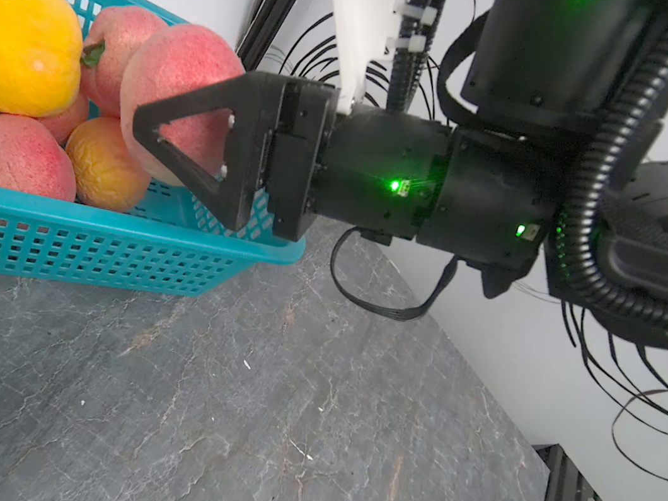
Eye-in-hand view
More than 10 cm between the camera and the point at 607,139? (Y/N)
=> Y
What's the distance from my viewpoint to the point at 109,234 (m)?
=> Somewhere near 0.233 m.
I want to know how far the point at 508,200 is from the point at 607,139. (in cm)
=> 3.8 cm or so.
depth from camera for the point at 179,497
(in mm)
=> It's roughly 252 mm from the lens.
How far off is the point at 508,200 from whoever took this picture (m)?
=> 0.212 m, roughly.
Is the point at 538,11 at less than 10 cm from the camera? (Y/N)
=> N
